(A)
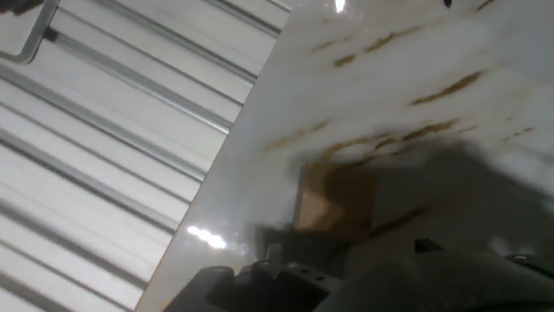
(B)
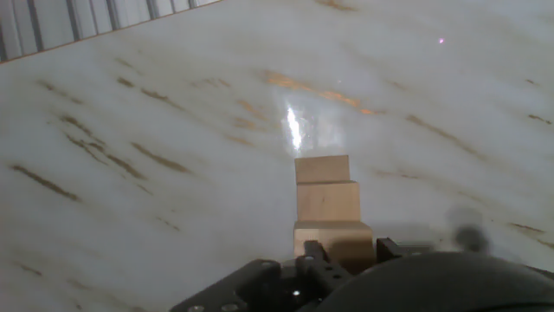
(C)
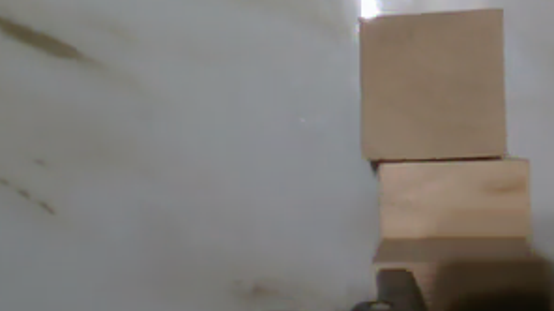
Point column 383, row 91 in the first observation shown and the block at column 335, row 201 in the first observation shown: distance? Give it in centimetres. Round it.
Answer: I get 12 centimeters.
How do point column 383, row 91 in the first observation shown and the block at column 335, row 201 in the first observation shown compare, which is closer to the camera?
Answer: The block at column 335, row 201 in the first observation shown is nearer.
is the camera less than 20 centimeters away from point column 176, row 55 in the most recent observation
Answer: No
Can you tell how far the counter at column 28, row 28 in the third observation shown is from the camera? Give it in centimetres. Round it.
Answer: Roughly 35 centimeters from the viewpoint.
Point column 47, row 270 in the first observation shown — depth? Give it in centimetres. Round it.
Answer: It's about 30 centimeters away.
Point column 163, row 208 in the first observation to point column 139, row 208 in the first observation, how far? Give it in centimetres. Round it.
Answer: I get 2 centimeters.
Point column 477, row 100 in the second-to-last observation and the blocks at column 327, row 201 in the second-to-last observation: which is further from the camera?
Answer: Point column 477, row 100 in the second-to-last observation is deeper.
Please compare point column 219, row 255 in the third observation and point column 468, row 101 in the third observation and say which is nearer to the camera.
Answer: Point column 468, row 101 in the third observation, I think.
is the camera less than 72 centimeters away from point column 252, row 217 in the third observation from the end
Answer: Yes
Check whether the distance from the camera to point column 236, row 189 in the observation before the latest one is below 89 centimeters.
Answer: Yes
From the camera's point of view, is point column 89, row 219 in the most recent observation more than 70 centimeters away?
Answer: No
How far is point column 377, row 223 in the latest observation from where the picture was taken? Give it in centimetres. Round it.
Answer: Approximately 33 centimeters.
